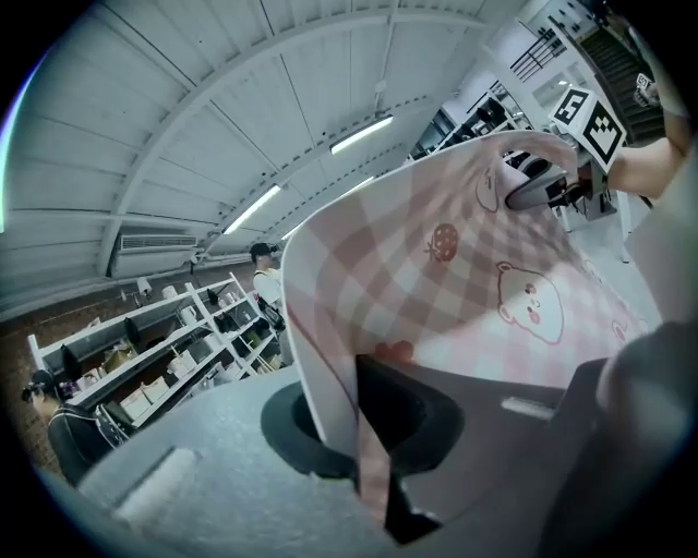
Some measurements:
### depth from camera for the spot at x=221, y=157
139.4 centimeters.

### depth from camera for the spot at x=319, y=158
242.7 centimeters.

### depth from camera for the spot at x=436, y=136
585.1 centimeters.

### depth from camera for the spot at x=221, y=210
227.3 centimeters.

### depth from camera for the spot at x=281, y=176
243.3 centimeters.

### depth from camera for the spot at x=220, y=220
248.7 centimeters.

